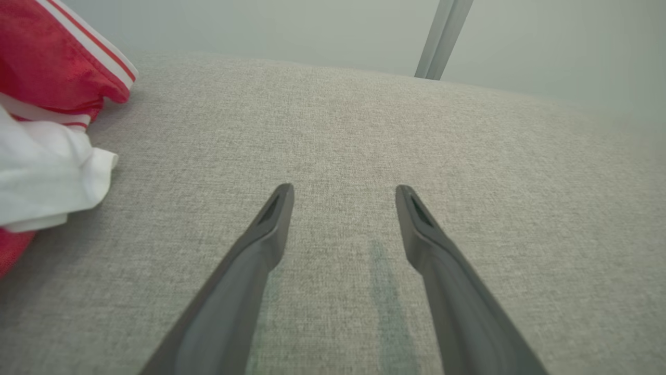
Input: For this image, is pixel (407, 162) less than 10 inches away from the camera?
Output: yes
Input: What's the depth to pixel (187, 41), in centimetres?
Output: I'd estimate 54.3 centimetres.
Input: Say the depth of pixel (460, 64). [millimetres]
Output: Pixel (460, 64) sits about 612 millimetres away.
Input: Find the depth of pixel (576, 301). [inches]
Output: The camera is 4.6 inches from pixel (576, 301).
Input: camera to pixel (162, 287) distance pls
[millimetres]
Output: Close to 99 millimetres.
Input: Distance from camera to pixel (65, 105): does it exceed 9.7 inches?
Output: no
